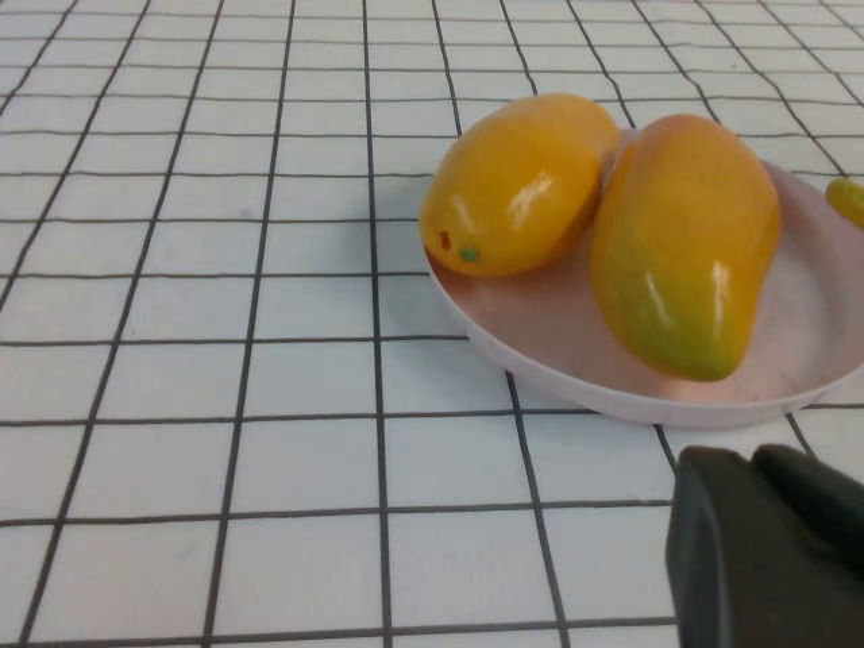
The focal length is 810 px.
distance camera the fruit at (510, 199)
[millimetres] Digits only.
297
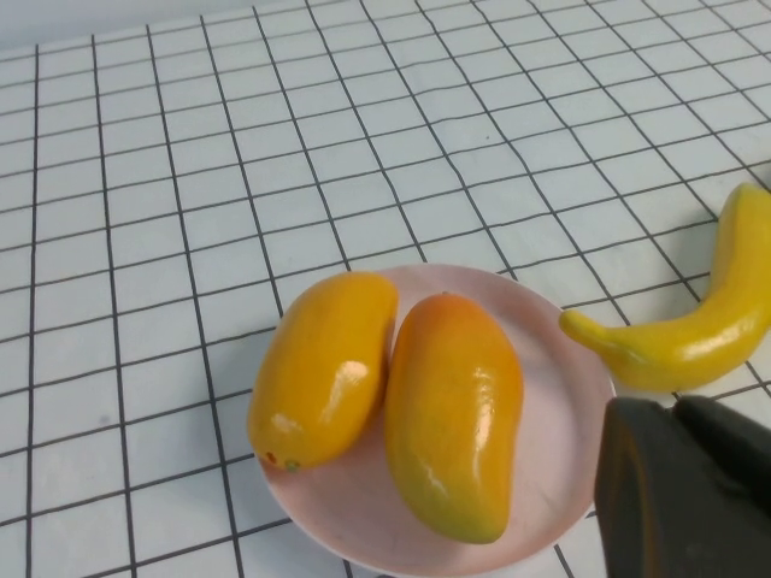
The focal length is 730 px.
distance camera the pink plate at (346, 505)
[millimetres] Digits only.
357
